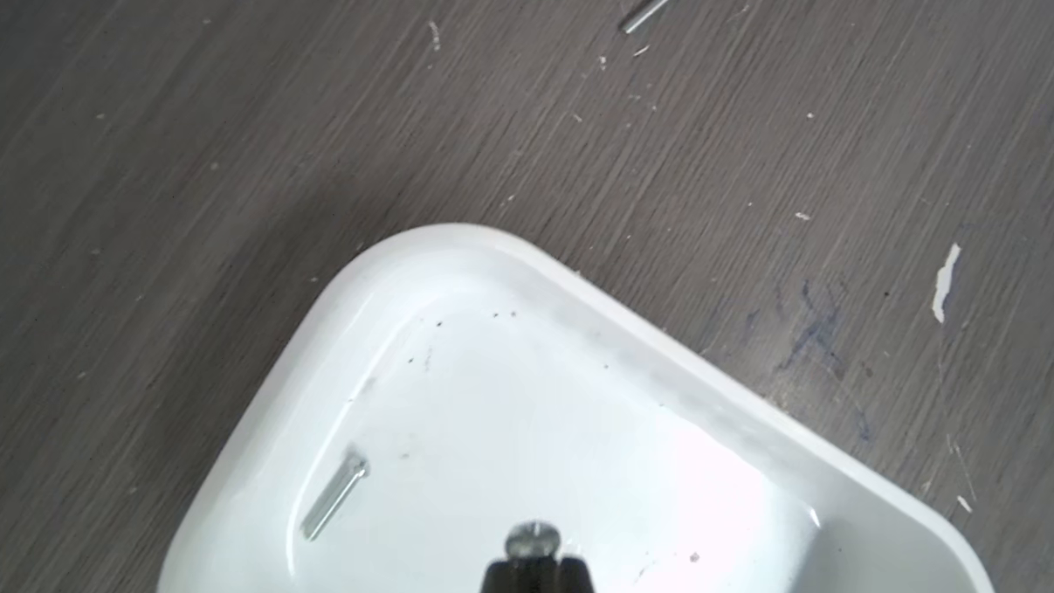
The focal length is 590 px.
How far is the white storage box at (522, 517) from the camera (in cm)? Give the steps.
Actual size ≈ 22.6 cm
Edge pixels: (185, 517), (939, 517)
Apparent size = 939 - 185 = 754 px
Distance = focal length × actual size / apparent size = 590 × 22.6 / 754 = 17.7 cm
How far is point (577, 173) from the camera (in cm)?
24.3
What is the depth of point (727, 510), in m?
0.24
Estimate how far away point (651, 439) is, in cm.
23.7
